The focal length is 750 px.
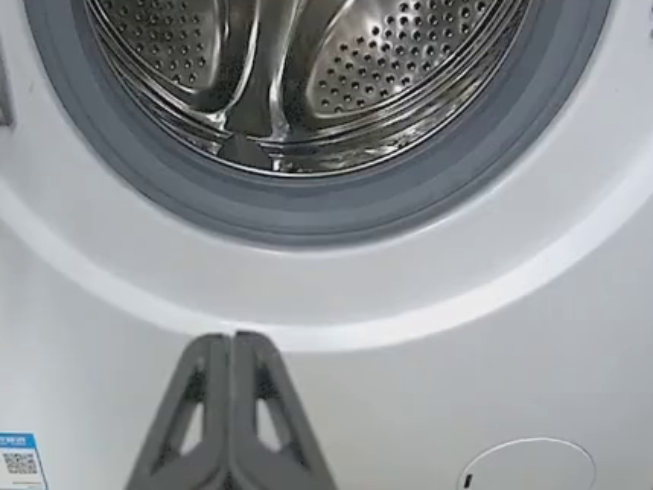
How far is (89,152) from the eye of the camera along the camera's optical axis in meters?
0.48

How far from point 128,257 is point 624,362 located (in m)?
0.37

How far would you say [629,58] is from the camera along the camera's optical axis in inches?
18.43

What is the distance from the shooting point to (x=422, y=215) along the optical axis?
1.696 feet

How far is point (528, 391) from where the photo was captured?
57.7 centimetres

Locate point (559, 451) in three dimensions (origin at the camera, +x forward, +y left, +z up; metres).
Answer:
(0.614, -0.187, -0.169)

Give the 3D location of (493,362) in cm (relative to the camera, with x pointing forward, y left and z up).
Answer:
(56.0, -12.1, -8.9)

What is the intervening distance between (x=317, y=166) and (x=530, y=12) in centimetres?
16.9

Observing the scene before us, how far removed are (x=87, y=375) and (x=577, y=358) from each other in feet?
1.20

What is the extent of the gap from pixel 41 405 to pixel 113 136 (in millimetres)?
234

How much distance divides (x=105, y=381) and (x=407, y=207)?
0.26 meters

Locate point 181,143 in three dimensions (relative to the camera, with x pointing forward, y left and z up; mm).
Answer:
(521, 103, 70)

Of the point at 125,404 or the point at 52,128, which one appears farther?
the point at 125,404

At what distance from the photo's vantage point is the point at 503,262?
533mm

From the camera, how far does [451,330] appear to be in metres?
0.54

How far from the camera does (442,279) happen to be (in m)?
0.54

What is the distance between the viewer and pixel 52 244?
19.81 inches

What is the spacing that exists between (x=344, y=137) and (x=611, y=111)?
6.76 inches

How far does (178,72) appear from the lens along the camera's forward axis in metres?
0.54
